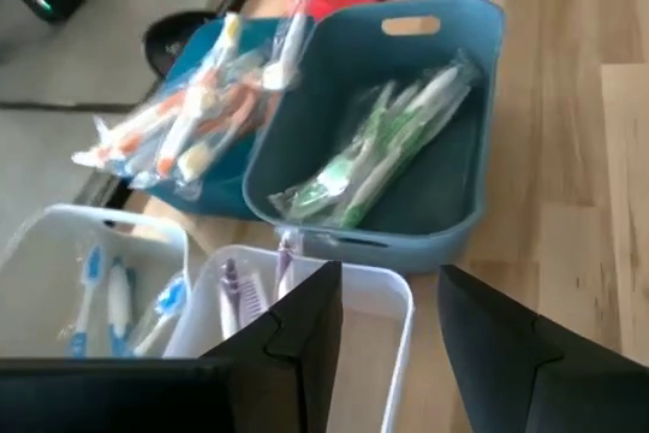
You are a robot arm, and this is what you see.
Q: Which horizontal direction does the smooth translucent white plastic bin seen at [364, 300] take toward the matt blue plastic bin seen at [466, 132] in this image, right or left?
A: right
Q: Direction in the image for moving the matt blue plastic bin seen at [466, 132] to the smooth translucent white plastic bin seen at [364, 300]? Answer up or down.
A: down
